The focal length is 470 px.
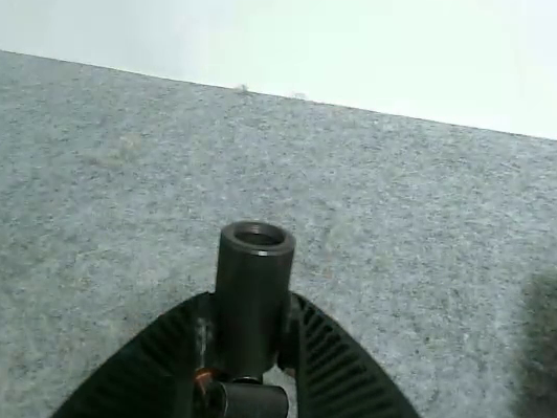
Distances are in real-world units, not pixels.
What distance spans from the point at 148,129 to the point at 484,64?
29.8 centimetres

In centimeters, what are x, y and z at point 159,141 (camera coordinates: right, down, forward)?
(-10.5, -5.9, 41.6)

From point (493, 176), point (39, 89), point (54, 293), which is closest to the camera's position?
point (54, 293)

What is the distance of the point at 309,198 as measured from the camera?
0.348 metres

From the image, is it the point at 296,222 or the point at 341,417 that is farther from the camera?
the point at 296,222

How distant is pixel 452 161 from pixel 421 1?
0.134 meters

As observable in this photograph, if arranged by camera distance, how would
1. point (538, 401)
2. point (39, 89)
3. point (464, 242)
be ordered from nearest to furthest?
point (538, 401) → point (464, 242) → point (39, 89)

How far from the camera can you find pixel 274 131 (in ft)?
1.407

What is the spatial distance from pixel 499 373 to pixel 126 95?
0.420m

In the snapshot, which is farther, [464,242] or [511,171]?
[511,171]

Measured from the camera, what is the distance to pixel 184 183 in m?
0.364

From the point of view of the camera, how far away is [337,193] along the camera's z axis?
1.157ft

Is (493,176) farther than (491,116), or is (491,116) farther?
(491,116)

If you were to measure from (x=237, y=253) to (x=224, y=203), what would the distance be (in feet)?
0.746

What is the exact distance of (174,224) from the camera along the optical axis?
1.063 feet

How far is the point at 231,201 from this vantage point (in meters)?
0.344

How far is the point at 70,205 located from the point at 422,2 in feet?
1.053

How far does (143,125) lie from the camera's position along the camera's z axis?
17.29 inches

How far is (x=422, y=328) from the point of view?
254mm

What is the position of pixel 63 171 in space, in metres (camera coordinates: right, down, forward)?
(-0.173, -0.030, 0.379)

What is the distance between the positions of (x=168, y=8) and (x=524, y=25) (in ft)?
1.071

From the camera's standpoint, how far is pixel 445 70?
1.369ft

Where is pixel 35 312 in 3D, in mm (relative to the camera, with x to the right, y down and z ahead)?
(-136, 58, 262)
